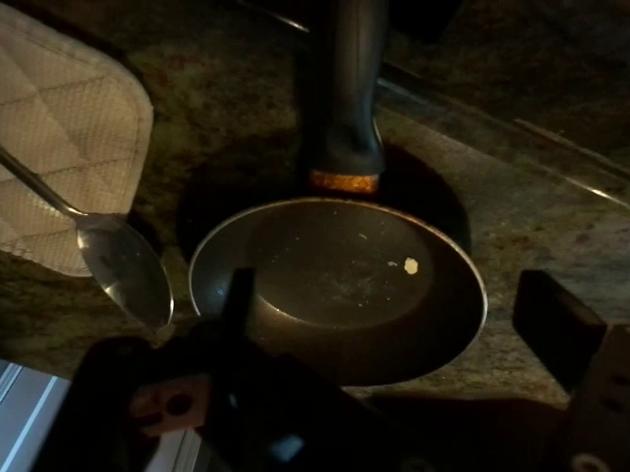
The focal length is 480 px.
Please estimate how far the pale quilted cloth at (13, 99) lies from the metal spoon at (126, 275).
0.138 metres
Say the depth of the pale quilted cloth at (13, 99).
0.268 metres
Based on this photo, what's the distance between the surface at (53, 46) and the surface at (281, 142)?
0.130 metres
what depth is the surface at (53, 46) at
0.244 metres
From where this photo was taken, how far away is the metal spoon at (126, 275)?
0.348 metres
How far back from the lens is the surface at (488, 359)?
0.418 metres
Roughly how much farther back than the surface at (281, 142) is the surface at (56, 242)?
0.063 metres
